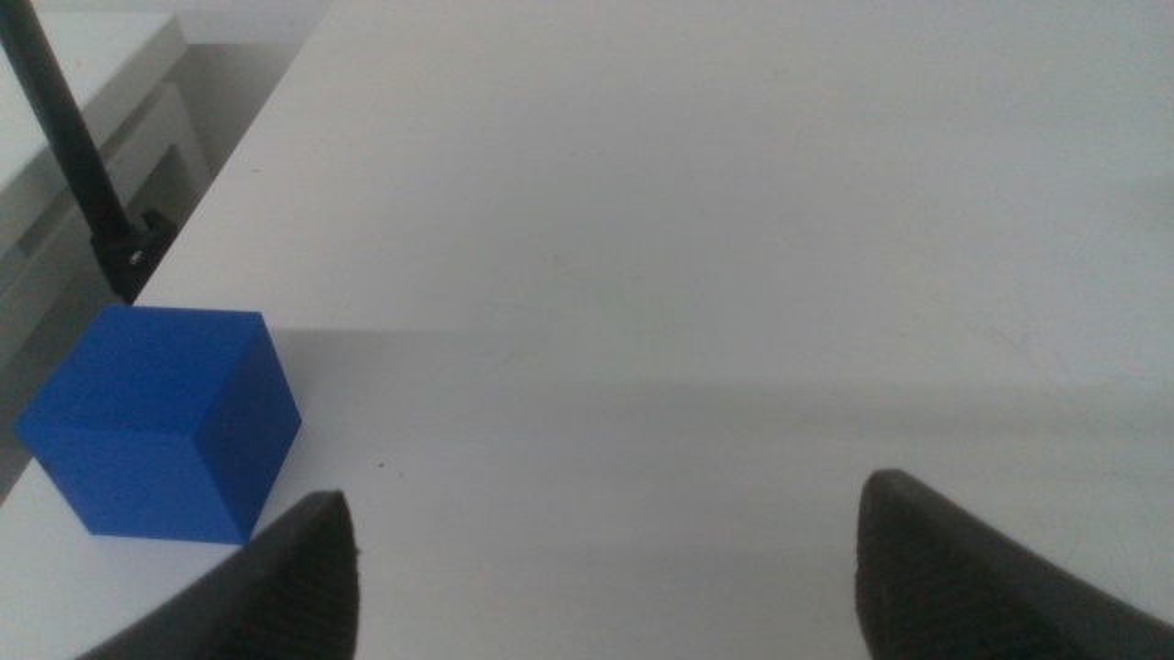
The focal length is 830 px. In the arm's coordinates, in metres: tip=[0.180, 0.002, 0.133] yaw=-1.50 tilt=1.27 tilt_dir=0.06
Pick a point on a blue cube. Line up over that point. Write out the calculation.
Blue cube: pixel (162, 426)
Spot straight below the gripper: below the picture
Gap right in the picture ≈ -0.112 m
Gap up in the picture ≈ 0.079 m
Picture right, in the arm's axes = (cos(yaw), sin(yaw)) = (cos(-1.50), sin(-1.50)) = (0.071, -0.997)
Picture up, in the arm's axes = (-sin(yaw), cos(yaw)) = (0.997, 0.071)
Move = gap right * picture right + gap up * picture up = -0.112 * (0.071, -0.997) + 0.079 * (0.997, 0.071) = (0.071, 0.117) m
New position = tip + move = (0.180, 0.002) + (0.071, 0.117) = (0.251, 0.119) m
Distance to move = sqrt(0.071^2 + 0.117^2) = 0.137 m
Already lined up (within 0.02 m)? 0.137 >= 0.02, so no
